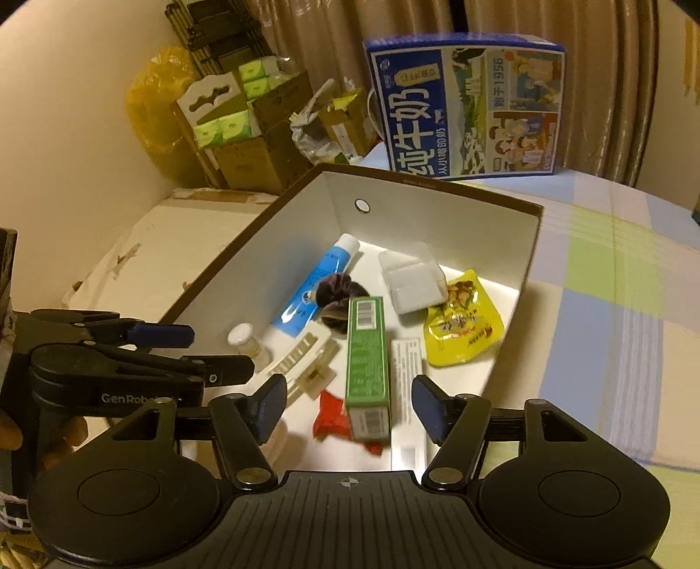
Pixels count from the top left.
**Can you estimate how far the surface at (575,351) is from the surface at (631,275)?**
6.0 inches

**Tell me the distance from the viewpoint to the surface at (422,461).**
8.2 inches

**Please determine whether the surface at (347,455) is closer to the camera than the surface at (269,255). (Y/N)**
Y

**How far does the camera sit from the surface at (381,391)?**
8.3 inches

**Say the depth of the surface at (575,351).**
10.5 inches

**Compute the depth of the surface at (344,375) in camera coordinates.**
12.2 inches

